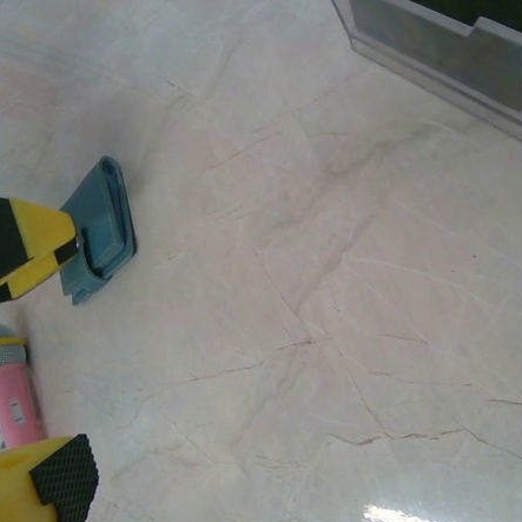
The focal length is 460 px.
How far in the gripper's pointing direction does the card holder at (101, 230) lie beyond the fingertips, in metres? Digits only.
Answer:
0.245
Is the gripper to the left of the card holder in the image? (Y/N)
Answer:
N
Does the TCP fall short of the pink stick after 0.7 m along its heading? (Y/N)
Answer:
N
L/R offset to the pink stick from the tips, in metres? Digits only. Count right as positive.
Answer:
-0.291
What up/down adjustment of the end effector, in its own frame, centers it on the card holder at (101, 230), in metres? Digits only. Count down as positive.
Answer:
0.039
